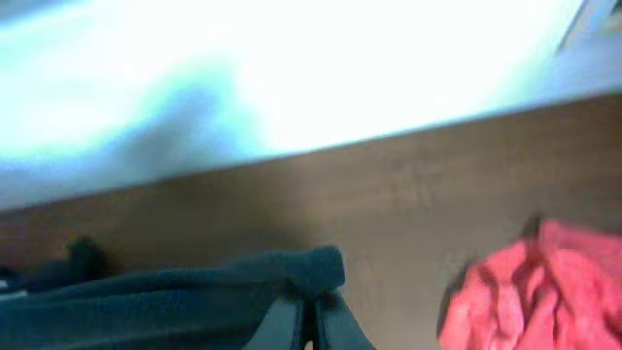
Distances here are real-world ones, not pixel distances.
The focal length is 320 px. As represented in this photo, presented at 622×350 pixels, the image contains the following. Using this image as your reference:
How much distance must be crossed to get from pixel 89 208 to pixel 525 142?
35.39 inches

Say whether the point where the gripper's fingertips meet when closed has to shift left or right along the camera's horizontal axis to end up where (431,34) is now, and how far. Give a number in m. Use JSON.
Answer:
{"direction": "right", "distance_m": 0.164}

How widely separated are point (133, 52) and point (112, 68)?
48 mm

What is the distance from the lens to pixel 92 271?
62.8 centimetres

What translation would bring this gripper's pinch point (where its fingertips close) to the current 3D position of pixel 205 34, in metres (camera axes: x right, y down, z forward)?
(-0.129, -0.210, 0.299)

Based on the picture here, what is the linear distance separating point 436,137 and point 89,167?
69.8cm

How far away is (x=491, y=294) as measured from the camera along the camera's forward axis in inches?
16.82

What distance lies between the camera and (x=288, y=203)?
59.2cm

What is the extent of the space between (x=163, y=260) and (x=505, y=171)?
2.093ft

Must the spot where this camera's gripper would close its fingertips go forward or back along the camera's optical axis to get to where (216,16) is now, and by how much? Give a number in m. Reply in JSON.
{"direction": "forward", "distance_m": 0.277}

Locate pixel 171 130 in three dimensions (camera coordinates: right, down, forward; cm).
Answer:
(-24.6, -7.8, 56.6)

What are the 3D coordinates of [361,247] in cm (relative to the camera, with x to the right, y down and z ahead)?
(8.8, 12.2, 52.5)

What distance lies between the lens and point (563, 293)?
1.309 feet

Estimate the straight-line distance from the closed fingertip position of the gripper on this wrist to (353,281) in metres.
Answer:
0.439

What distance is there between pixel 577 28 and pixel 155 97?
603 millimetres

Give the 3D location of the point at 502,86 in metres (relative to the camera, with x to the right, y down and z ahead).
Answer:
(0.318, -0.144, 0.511)

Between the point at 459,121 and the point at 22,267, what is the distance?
3.178 feet

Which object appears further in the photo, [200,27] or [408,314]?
[408,314]

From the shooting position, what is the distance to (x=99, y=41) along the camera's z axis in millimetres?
392

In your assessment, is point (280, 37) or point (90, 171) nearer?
point (280, 37)

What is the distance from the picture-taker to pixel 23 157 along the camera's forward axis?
0.603 meters

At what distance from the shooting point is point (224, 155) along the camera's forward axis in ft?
2.137

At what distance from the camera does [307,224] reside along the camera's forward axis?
1.857ft

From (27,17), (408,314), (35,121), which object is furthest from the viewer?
(35,121)

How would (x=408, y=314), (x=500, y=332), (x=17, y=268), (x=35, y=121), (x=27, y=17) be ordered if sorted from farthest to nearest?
(x=17, y=268) → (x=35, y=121) → (x=408, y=314) → (x=500, y=332) → (x=27, y=17)

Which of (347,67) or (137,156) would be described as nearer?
(347,67)

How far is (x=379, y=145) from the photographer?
594mm
